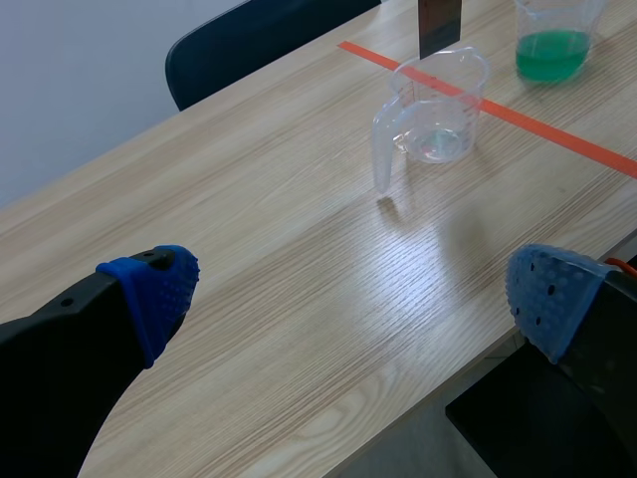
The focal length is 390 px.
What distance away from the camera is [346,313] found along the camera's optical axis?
0.332 m

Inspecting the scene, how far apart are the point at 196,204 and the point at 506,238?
345 millimetres

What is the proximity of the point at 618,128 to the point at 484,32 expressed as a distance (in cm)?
27.4

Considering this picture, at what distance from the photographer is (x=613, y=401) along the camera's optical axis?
0.076m

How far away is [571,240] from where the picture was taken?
1.053ft

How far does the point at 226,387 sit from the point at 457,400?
12.64 inches

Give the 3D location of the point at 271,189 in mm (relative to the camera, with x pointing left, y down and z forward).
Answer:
(59, -68, 460)

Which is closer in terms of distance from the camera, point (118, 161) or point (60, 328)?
point (60, 328)

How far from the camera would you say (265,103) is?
595mm

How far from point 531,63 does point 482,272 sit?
29.1 centimetres

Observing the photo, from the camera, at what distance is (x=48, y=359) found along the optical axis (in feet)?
0.224

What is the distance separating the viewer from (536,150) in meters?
0.394

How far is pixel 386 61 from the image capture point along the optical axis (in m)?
0.585

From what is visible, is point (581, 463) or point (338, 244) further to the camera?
point (581, 463)

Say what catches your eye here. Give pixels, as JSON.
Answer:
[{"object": "clear beaker", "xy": [437, 114]}]

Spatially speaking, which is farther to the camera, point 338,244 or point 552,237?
point 338,244

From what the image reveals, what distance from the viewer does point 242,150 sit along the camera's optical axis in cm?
52.8

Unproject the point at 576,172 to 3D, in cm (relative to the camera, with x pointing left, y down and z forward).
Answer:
(-24.1, -7.0, 36.4)
